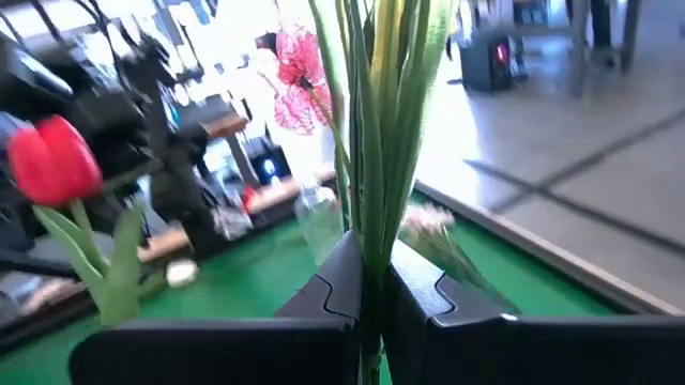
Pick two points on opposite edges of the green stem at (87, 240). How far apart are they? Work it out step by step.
Actual size ≈ 4.4 cm
Edge pixels: (73, 201), (101, 275)
Size in the image = sqrt((101 - 73)^2 + (275 - 201)^2) = 79 px
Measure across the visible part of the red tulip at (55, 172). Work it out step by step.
Actual size ≈ 4.1 cm
Edge pixels: (35, 128), (69, 201)
Size in the image = sqrt((69 - 35)^2 + (201 - 128)^2) = 81 px
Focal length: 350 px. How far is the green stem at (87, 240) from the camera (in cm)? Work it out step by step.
Distance from the camera = focal length * actual size / size in the image = 350 * 4.4 / 79 = 19.5 cm
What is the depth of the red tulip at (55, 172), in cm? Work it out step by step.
Distance from the camera = focal length * actual size / size in the image = 350 * 4.1 / 81 = 17.7 cm
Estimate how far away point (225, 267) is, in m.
0.583
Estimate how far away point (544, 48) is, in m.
3.204
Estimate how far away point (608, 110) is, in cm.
242.8
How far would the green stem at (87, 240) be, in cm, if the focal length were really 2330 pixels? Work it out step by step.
Distance from the camera = focal length * actual size / size in the image = 2330 * 4.4 / 79 = 129.8 cm
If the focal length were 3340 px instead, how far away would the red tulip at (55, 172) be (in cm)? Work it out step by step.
Distance from the camera = focal length * actual size / size in the image = 3340 * 4.1 / 81 = 169.1 cm
